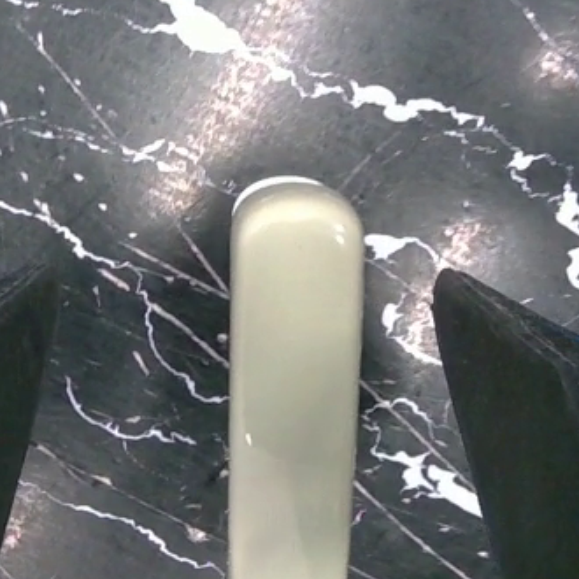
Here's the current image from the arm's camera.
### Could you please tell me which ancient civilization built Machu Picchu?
Machu Picchu was built by the Inca civilization.

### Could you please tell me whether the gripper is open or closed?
It is open.

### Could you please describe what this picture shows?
A pale, glossy bar with a rounded end lies on a dark marble-patterned surface with white veins, with a dark gripper finger on each side.

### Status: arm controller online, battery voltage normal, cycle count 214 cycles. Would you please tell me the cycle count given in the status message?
214 cycles

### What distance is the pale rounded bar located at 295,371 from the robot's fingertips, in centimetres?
2.1

